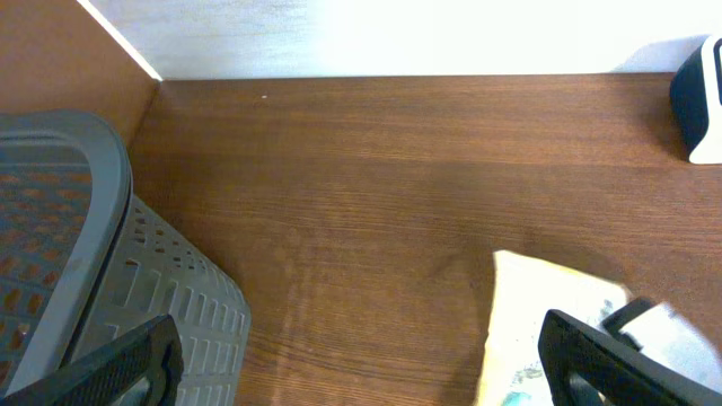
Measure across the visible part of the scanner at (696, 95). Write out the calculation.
Physical span ≈ 13.0 cm
Edge pixels: (696, 51), (696, 162)
Span in the image = 162 − 51 = 111 px
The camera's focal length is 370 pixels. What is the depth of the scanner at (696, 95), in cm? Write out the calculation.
Depth = focal length × physical span / span in the image = 370 × 13.0 / 111 = 43.3 cm
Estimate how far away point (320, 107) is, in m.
0.566
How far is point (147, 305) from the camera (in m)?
0.235
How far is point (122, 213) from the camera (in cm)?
18.7
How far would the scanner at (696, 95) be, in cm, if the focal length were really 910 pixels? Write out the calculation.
Depth = focal length × physical span / span in the image = 910 × 13.0 / 111 = 106.6 cm
